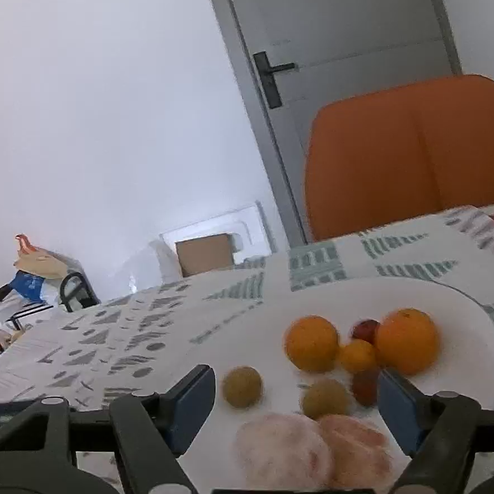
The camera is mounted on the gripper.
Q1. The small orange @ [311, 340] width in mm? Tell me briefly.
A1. Looks like 36 mm.

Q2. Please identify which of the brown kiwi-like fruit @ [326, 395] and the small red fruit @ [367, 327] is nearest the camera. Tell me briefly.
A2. The brown kiwi-like fruit, it seems.

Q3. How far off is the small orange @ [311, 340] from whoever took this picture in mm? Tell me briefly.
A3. Its depth is about 273 mm.

